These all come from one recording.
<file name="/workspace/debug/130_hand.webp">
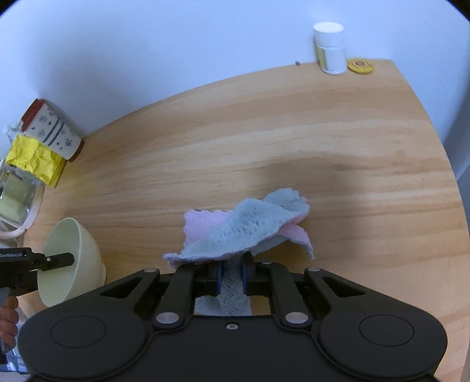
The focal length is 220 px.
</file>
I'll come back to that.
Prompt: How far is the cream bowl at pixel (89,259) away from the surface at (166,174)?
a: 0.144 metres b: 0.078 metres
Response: a

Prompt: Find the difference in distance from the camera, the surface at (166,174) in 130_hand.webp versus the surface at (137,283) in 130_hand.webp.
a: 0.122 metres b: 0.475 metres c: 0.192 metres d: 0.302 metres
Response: c

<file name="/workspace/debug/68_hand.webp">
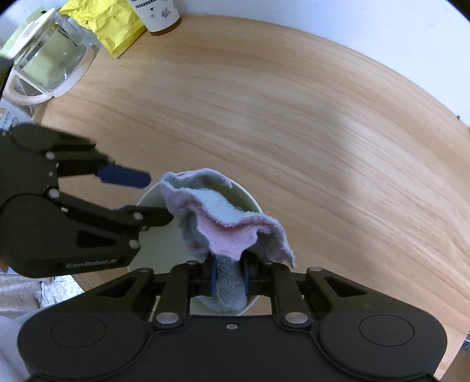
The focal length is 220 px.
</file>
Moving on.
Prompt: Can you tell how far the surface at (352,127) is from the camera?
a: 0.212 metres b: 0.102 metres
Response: a

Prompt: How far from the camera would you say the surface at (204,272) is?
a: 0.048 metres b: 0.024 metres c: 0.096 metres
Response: c

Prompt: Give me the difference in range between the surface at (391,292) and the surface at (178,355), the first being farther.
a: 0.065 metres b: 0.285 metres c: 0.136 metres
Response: c

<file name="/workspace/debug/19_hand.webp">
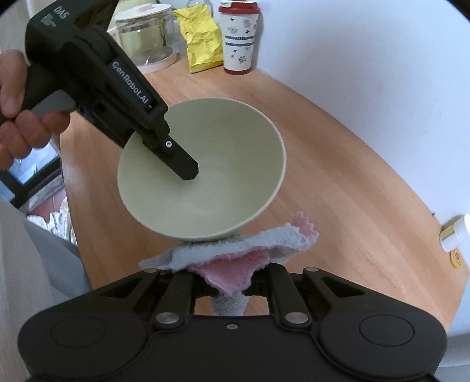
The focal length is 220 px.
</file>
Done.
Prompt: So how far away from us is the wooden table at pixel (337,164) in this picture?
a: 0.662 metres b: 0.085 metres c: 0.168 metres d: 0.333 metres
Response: d

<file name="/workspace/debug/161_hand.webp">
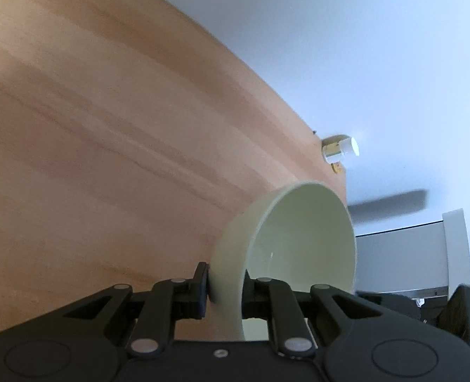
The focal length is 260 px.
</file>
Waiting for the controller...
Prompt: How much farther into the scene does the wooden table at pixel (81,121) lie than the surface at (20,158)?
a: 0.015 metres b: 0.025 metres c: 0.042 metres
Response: c

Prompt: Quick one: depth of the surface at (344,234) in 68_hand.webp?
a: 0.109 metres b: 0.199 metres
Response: b

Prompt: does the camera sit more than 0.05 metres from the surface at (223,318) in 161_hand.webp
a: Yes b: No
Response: a

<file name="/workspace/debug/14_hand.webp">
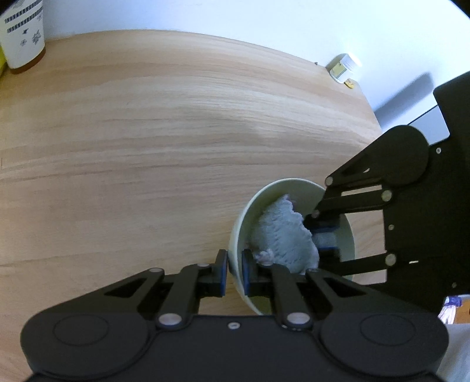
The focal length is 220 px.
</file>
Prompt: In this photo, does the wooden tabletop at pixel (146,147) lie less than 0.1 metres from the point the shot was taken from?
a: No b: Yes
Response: a

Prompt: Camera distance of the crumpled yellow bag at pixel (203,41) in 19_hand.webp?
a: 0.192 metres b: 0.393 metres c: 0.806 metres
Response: b

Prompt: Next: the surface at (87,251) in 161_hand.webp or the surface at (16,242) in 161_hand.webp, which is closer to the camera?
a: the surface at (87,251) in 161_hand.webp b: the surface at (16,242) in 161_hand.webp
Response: b

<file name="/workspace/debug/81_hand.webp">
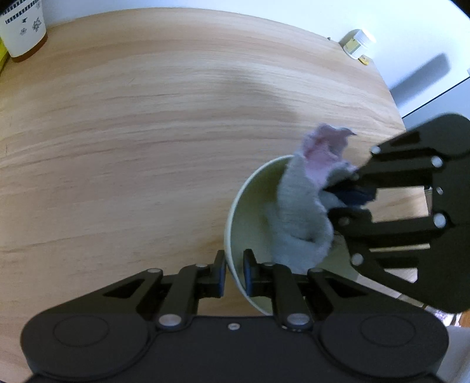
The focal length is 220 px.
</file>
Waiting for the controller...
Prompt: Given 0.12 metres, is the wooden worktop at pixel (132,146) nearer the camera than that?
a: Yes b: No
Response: b

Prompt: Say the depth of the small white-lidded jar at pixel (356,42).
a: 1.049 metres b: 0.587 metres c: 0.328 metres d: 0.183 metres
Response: c

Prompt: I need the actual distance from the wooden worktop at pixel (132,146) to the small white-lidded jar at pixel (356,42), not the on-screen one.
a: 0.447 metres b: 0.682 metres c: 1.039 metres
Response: a

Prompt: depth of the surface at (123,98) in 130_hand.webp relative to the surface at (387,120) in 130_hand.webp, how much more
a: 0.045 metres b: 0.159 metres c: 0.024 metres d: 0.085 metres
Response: b

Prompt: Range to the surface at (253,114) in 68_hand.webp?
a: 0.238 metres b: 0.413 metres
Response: a

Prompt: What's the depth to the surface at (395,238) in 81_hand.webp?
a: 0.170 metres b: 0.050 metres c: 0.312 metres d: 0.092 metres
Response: d

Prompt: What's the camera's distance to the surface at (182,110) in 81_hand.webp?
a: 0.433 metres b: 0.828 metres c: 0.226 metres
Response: c

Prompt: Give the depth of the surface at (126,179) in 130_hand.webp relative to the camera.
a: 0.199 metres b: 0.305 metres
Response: b

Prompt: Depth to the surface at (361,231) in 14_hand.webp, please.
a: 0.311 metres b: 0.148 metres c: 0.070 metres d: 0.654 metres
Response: a

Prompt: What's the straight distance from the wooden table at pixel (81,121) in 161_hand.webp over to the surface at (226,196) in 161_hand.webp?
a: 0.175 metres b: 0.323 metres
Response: a

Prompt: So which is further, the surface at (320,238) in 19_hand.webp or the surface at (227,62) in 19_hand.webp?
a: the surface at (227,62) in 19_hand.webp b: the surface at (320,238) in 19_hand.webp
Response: a

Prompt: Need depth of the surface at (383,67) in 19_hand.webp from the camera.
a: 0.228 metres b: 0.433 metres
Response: a

